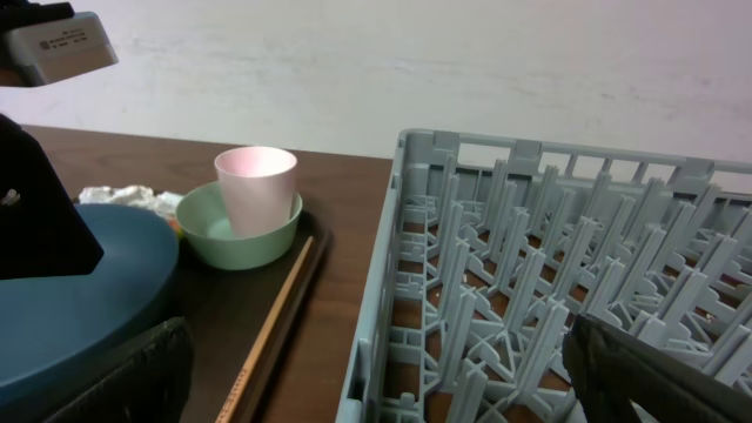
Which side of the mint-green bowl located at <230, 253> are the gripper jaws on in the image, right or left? Right.
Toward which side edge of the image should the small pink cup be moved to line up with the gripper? Right.
